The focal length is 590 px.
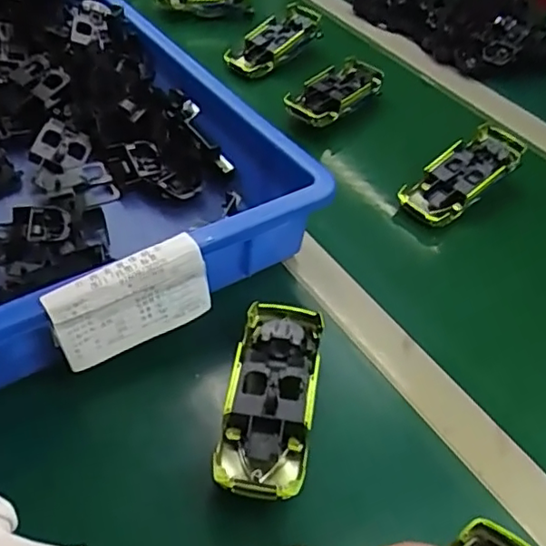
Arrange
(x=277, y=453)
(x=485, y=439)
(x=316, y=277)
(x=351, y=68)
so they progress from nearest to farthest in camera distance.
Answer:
(x=277, y=453) → (x=485, y=439) → (x=316, y=277) → (x=351, y=68)

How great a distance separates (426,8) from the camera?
2.706ft

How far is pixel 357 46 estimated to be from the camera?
2.555 ft

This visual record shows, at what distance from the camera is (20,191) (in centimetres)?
50.9

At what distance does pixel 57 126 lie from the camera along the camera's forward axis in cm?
53.3

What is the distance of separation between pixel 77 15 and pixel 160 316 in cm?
36.9

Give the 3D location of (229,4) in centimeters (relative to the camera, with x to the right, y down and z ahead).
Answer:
(-5.9, -37.0, 82.0)

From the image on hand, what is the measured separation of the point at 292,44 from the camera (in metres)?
0.740

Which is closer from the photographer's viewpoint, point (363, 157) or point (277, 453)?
point (277, 453)

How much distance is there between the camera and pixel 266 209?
16.21 inches

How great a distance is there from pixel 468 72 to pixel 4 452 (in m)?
0.668

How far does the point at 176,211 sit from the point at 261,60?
300 millimetres

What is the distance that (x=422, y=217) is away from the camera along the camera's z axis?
553 millimetres

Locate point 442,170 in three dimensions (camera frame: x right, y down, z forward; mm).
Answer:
(162, -98, 572)

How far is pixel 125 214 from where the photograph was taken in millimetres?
506

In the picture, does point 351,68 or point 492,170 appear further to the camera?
point 351,68

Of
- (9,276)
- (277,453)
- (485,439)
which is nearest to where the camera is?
(277,453)

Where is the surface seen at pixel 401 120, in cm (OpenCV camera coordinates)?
(18.2, -21.6, 84.3)

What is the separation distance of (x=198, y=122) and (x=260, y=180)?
88 millimetres

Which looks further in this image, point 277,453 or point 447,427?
point 447,427

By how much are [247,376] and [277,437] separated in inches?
1.67

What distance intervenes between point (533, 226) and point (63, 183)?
0.419 m

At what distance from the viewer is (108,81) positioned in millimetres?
547
